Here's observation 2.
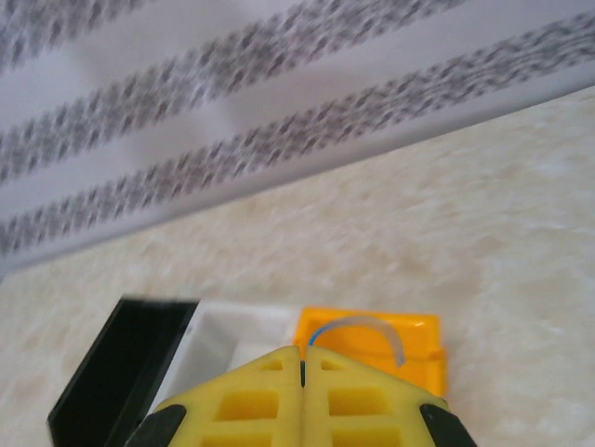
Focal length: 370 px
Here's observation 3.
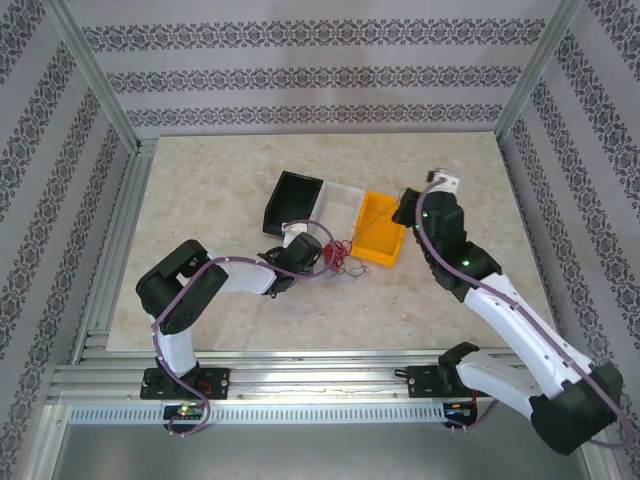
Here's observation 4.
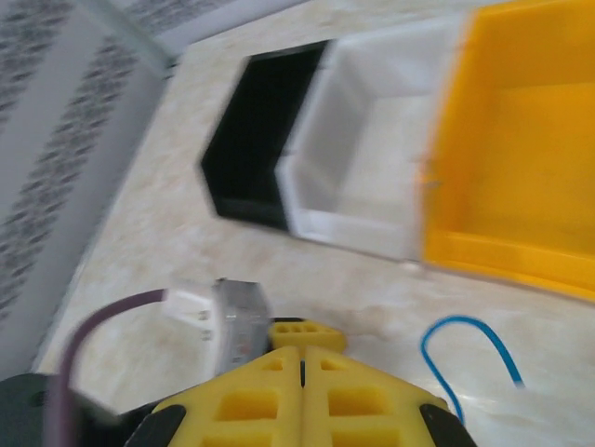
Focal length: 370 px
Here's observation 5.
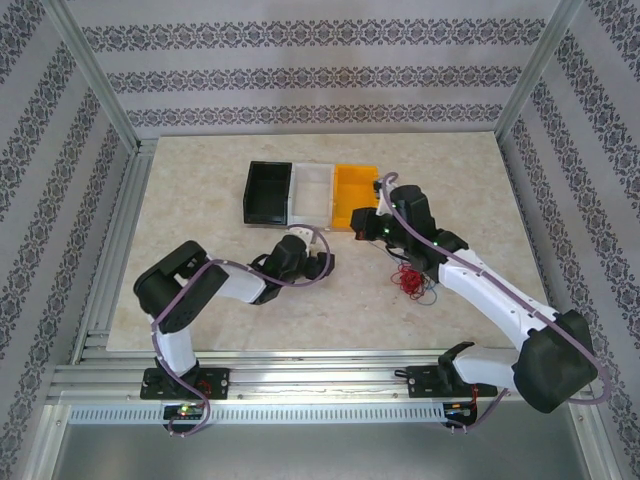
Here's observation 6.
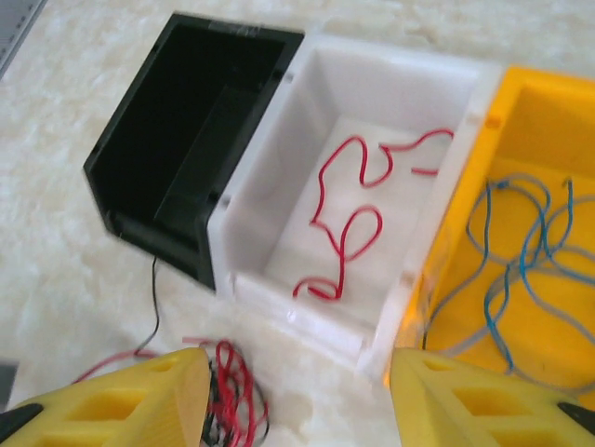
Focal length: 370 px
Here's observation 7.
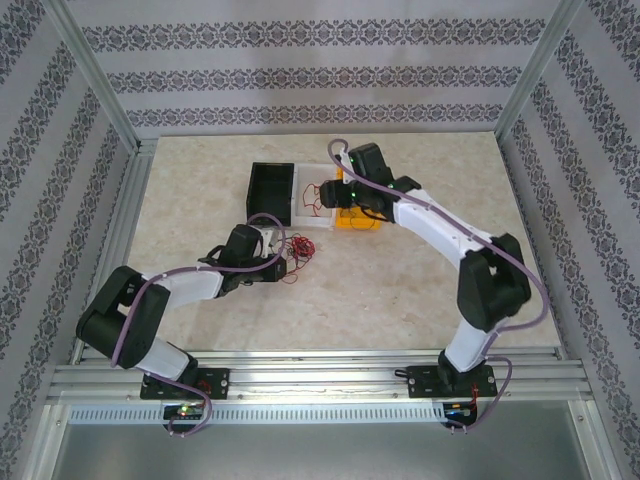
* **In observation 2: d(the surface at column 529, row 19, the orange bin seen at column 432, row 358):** 44.5 cm
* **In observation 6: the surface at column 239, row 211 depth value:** 22.2 cm
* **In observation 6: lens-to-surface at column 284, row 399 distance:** 25.1 cm
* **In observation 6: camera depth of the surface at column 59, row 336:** 32.6 cm
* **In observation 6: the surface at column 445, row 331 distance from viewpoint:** 22.9 cm
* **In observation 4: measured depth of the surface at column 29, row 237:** 63.4 cm
